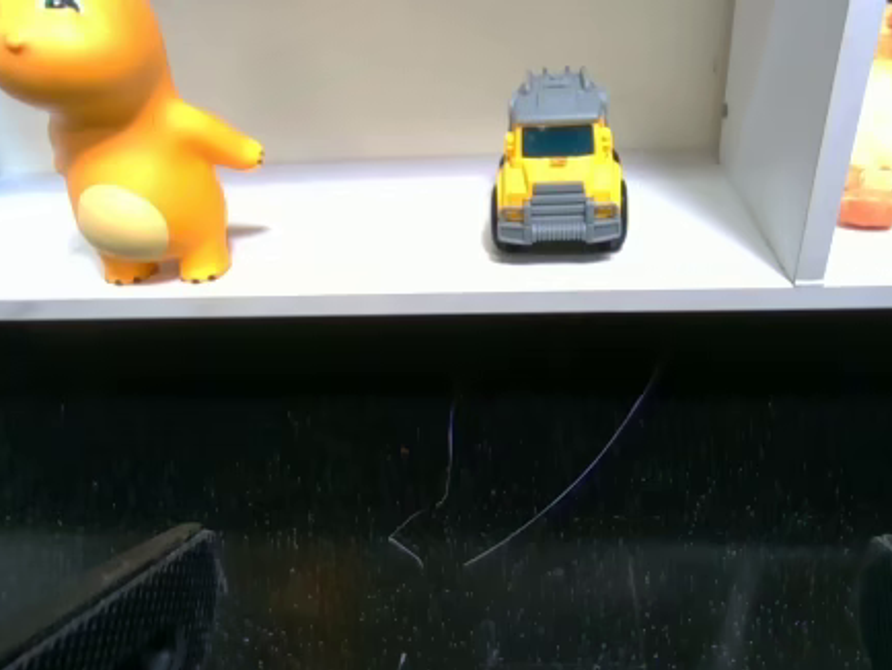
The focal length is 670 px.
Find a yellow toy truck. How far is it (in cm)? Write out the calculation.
Position in the image: (560, 192)
Opposite edges: (560, 75), (560, 245)
Span in pixels = 245 - 75 = 170 px
Physical span: about 8.3 cm
Depth = focal length * physical span / span in pixels = 670 * 8.3 / 170 = 32.7 cm
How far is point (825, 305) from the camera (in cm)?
30.2
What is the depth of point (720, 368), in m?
0.408
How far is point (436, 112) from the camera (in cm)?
46.3
